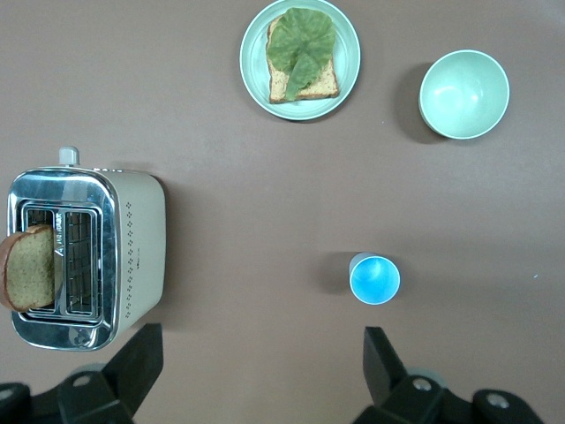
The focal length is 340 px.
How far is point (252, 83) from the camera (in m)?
0.580
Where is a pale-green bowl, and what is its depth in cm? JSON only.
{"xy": [463, 93], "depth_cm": 56.5}
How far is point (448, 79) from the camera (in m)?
0.561
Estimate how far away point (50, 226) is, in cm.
46.3
